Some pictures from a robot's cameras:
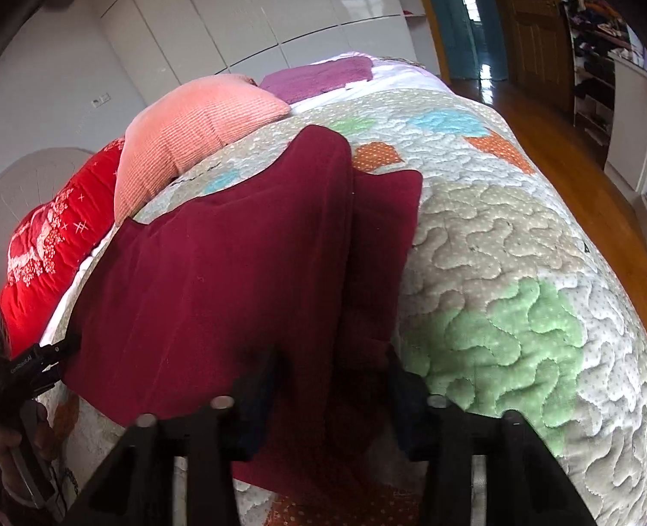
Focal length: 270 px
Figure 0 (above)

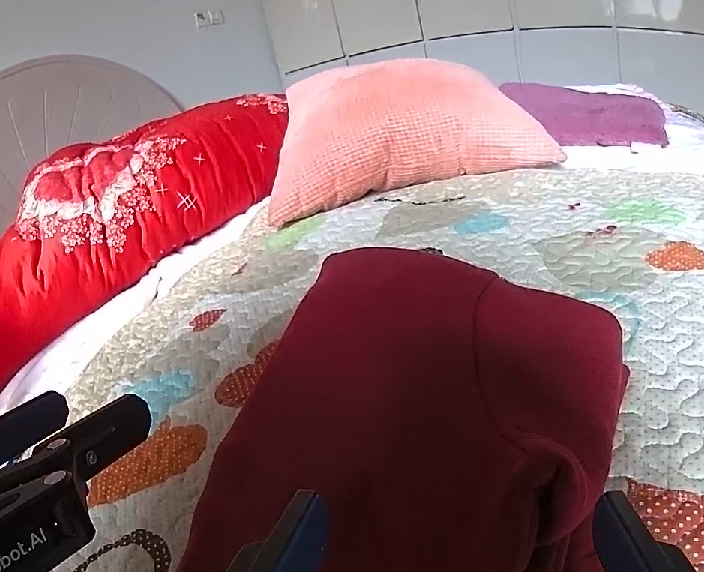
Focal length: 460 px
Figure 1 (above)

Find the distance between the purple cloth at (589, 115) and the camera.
approximately 75.0 centimeters
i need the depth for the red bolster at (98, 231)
approximately 62.4 centimeters
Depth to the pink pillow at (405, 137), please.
approximately 60.5 centimeters
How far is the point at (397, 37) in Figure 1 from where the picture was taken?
approximately 203.3 centimeters
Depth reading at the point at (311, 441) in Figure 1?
approximately 21.0 centimeters
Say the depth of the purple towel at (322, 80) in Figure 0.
approximately 54.0 centimeters
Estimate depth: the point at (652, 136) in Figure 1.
approximately 63.3 centimeters
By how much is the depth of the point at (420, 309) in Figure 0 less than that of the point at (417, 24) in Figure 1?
182.0 centimeters
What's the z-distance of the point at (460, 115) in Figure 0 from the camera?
approximately 26.3 centimeters
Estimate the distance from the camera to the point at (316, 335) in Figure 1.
approximately 27.1 centimeters
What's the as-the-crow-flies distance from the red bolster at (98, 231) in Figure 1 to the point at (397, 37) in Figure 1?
approximately 188.3 centimeters
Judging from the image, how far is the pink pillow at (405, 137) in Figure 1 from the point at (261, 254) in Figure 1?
approximately 24.4 centimeters
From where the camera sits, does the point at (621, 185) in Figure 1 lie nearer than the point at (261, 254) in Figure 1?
yep
